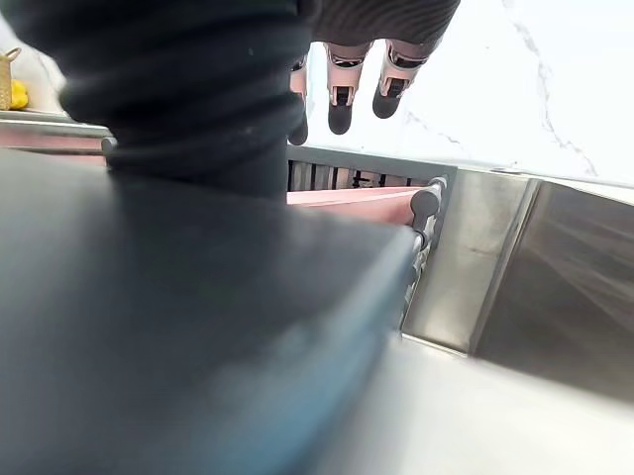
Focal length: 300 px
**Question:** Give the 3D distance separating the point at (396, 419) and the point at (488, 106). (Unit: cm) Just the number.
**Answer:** 45

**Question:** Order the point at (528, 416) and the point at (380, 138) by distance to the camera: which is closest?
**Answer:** point at (528, 416)

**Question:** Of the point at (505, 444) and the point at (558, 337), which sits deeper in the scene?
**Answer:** point at (558, 337)

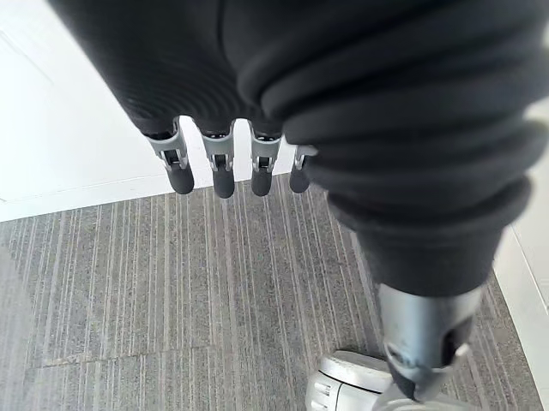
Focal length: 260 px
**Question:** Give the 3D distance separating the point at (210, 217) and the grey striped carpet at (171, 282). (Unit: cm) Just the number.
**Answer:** 17

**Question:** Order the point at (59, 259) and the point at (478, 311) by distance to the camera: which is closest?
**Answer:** point at (478, 311)

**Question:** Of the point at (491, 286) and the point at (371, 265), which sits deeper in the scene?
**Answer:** point at (491, 286)

